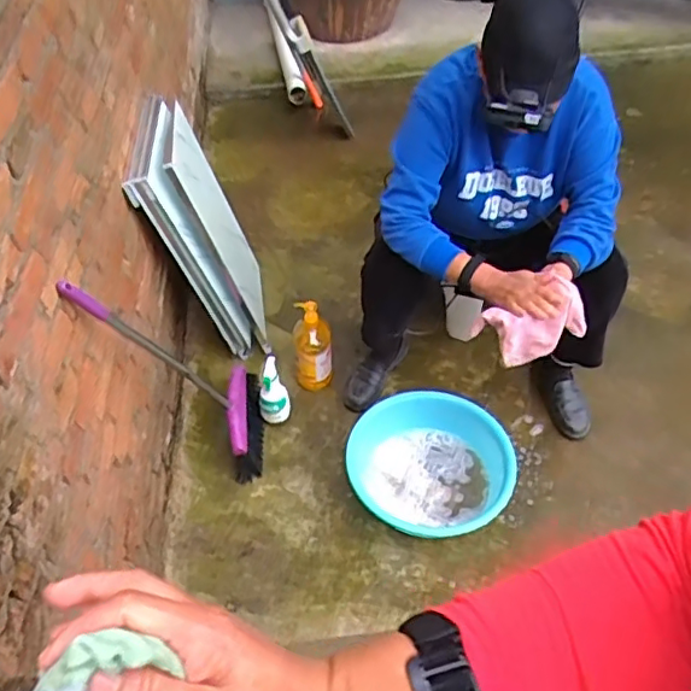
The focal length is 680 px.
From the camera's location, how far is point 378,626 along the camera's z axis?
4.608 ft

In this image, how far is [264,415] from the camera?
1.722m

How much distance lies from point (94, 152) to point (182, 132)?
0.373 metres

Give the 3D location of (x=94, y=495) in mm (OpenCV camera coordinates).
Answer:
(-403, 240, 1091)

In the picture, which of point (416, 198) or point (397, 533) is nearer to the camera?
point (416, 198)

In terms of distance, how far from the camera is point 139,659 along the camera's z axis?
30.1cm

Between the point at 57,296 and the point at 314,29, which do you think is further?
the point at 314,29

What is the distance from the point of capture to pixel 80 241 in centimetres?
109.3

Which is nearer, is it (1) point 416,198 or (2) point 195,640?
(2) point 195,640

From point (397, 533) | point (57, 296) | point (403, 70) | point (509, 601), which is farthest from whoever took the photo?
point (403, 70)

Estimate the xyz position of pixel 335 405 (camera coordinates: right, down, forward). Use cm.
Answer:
(-2.5, 15.8, 178.1)

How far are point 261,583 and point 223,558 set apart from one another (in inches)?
3.91

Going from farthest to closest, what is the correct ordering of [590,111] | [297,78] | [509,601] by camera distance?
1. [297,78]
2. [590,111]
3. [509,601]

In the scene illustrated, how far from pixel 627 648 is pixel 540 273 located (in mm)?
980

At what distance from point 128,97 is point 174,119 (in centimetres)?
13.2

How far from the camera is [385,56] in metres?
2.445

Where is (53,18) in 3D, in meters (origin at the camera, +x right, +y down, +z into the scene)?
(-0.433, -0.484, 1.007)

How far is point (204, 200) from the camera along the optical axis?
60.53 inches

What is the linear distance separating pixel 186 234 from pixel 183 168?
14.1 centimetres

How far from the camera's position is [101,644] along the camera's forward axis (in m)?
0.294

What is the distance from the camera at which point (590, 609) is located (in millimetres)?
341

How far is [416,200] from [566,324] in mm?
359

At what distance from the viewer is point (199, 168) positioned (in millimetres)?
1585
